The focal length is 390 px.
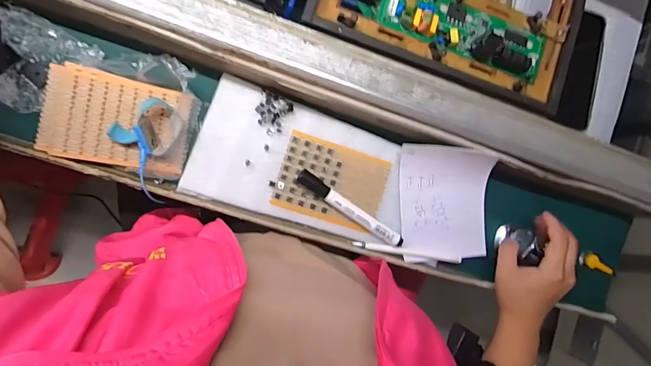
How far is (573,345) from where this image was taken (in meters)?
1.141

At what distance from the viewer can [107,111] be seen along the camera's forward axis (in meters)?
0.399

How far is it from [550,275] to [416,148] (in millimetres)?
197

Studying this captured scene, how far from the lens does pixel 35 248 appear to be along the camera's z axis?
0.956 metres

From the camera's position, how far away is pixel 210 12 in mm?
367

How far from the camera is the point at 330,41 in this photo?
1.269 feet

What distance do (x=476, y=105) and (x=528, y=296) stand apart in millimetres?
216

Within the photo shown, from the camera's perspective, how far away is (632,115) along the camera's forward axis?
1148mm

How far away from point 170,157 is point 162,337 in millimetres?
225

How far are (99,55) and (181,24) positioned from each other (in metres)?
0.117

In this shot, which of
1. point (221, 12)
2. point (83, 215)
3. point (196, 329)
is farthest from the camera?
point (83, 215)

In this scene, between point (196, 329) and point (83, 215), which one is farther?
point (83, 215)

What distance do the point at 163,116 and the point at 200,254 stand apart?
17.1 cm

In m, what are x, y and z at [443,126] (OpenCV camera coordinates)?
(0.125, -0.059, 0.408)

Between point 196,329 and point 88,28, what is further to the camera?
point 88,28

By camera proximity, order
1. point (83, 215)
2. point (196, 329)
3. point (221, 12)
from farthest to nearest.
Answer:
point (83, 215) → point (221, 12) → point (196, 329)

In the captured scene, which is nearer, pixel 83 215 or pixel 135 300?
pixel 135 300

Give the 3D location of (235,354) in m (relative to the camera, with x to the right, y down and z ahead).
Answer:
(-0.060, 0.115, 0.258)

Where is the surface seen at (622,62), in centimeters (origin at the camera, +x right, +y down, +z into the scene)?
(44.7, -18.2, 58.1)

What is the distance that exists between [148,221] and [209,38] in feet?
0.925

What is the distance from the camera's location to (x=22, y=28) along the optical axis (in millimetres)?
397

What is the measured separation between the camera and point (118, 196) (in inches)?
22.90

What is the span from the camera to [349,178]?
44.6 cm
